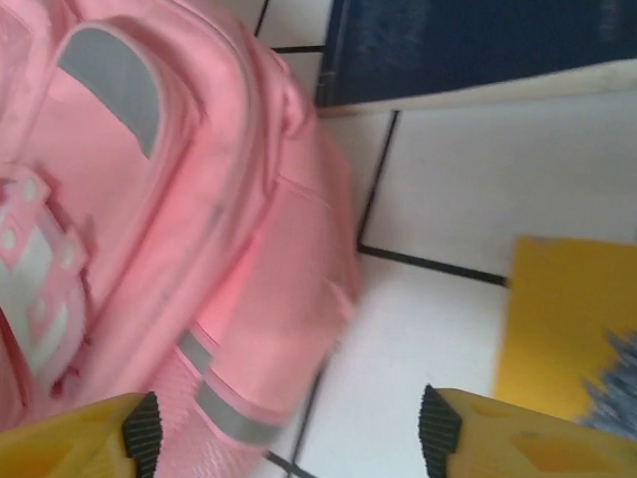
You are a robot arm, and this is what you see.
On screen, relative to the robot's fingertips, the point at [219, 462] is lower.
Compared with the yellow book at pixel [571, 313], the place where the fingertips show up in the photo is lower.
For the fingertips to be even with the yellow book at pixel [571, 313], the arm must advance 49 mm.
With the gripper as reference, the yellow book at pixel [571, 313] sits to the right.
